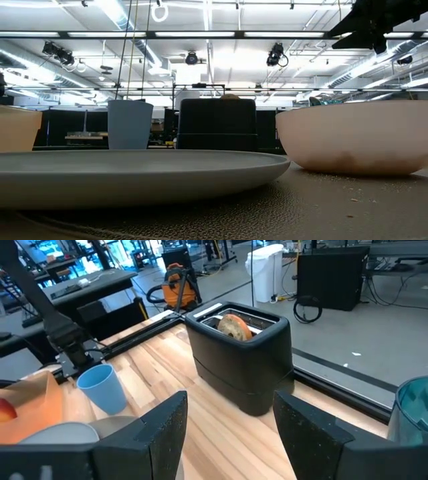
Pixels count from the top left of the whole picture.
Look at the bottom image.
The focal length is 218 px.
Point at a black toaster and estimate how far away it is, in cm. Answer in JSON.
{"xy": [237, 365], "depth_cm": 36.8}
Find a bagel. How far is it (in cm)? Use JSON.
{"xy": [234, 326], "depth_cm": 37.8}
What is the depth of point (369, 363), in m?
1.58
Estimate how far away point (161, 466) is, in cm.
6.7
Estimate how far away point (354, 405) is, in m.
0.38
